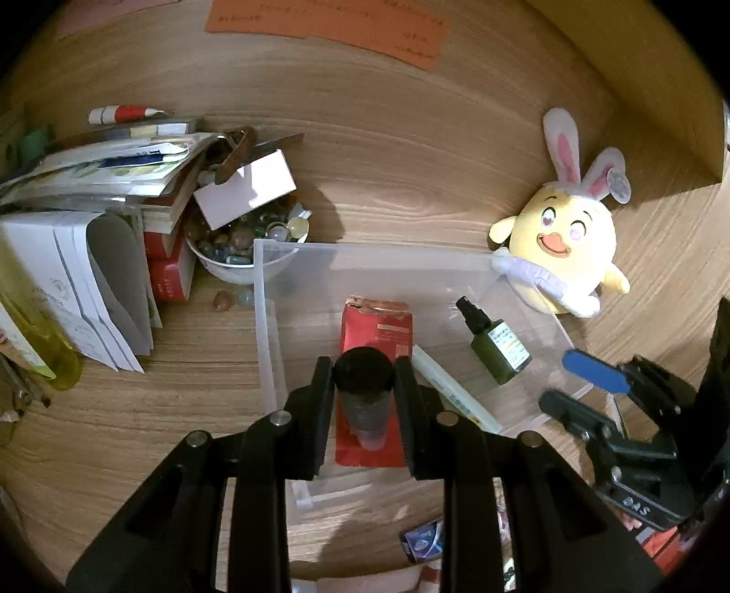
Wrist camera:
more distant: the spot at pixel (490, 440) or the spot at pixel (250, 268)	The spot at pixel (250, 268)
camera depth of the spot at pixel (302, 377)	0.20 metres
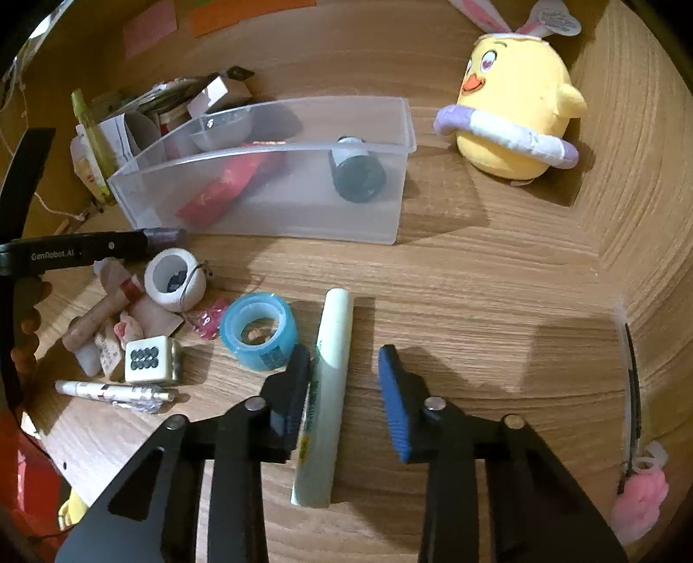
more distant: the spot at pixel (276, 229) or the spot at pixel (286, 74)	The spot at pixel (286, 74)
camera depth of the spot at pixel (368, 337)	0.14 metres
